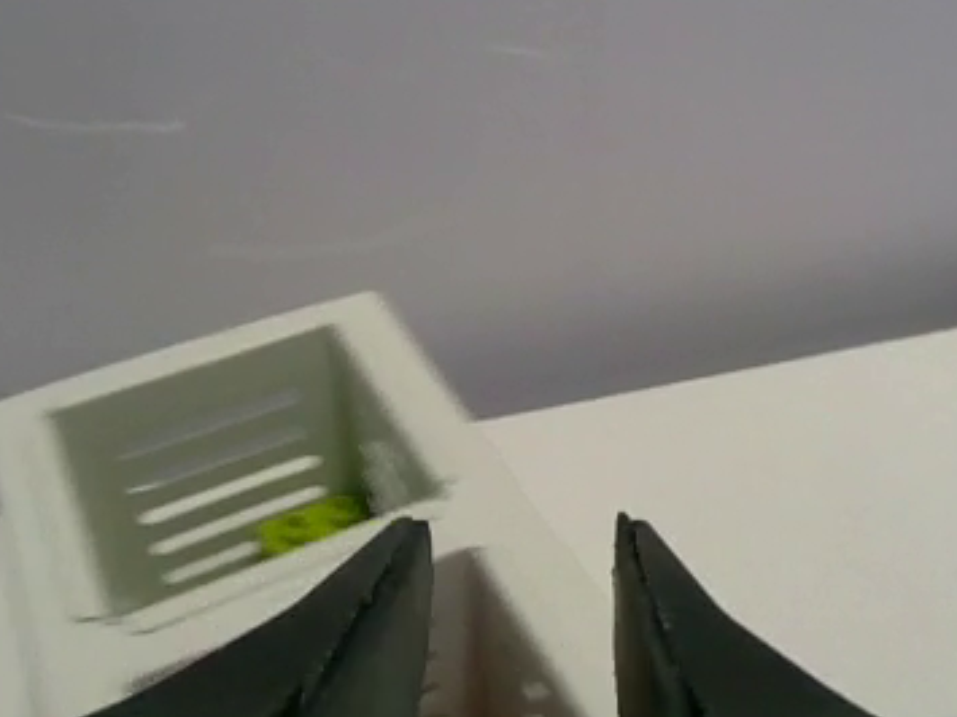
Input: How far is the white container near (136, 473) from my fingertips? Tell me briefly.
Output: 169 mm in a straight line.
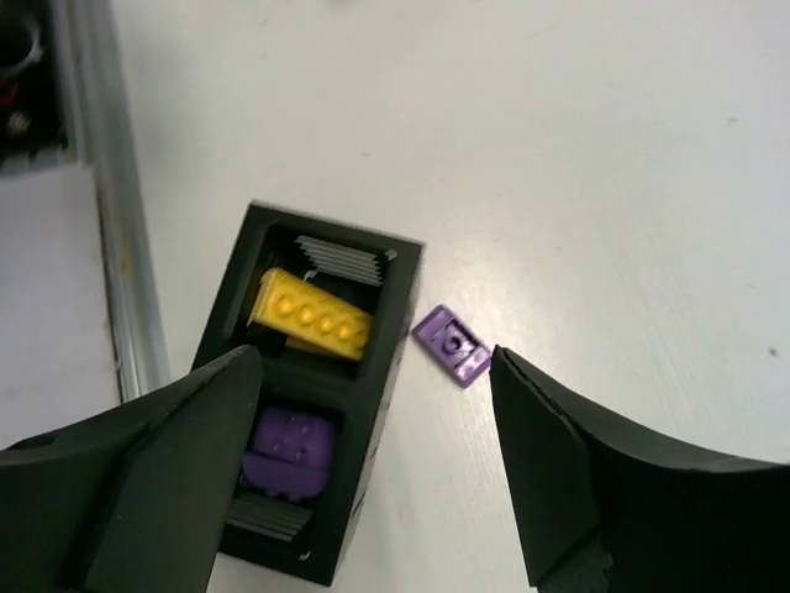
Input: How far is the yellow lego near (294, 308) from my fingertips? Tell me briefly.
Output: 163 mm in a straight line.
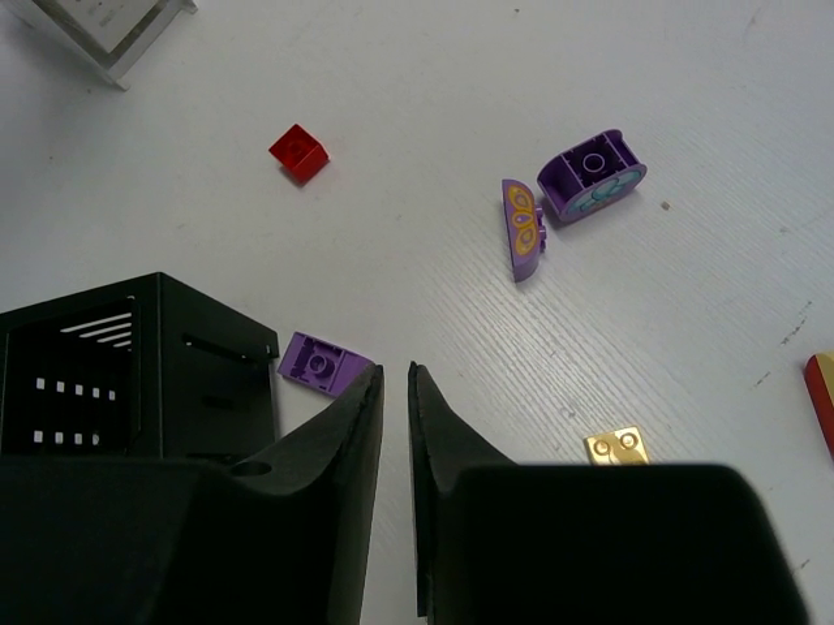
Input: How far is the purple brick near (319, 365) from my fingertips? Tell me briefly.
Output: 219 mm in a straight line.
